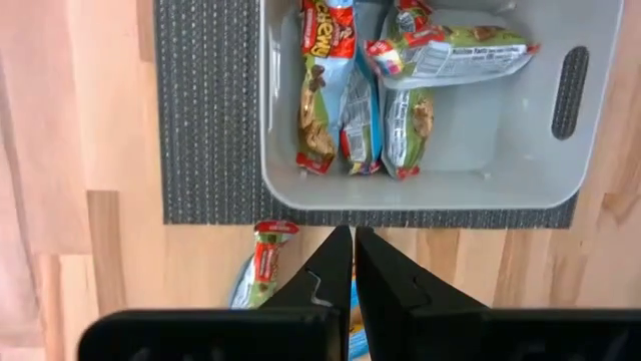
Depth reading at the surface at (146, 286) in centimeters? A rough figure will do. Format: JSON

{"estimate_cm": 26}

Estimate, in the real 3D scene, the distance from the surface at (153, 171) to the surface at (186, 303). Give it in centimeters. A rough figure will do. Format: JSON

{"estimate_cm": 11}

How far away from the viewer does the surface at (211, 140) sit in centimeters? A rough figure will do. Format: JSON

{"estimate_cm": 24}

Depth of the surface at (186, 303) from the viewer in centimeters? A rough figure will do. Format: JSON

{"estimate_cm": 27}

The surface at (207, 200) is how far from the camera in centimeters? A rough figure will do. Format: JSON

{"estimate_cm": 25}

